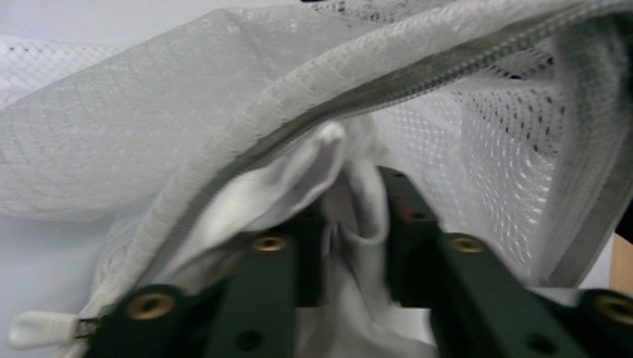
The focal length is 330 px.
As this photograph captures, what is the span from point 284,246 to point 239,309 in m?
0.018

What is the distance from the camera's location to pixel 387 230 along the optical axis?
78 millimetres

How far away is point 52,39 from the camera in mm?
231

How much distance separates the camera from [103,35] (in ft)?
0.822

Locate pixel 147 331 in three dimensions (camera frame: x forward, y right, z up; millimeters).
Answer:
(50, -26, -24)

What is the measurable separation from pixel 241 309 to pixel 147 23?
0.310m

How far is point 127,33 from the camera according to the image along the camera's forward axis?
262mm

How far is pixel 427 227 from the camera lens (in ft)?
0.234

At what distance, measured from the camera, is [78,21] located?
0.835ft

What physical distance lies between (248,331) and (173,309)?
0.050ft

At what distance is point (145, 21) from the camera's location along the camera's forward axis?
0.283 metres

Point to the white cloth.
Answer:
(351, 202)

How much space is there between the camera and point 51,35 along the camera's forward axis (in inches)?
9.22

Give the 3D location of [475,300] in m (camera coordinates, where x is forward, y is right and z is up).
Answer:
(0.052, 0.026, -0.020)
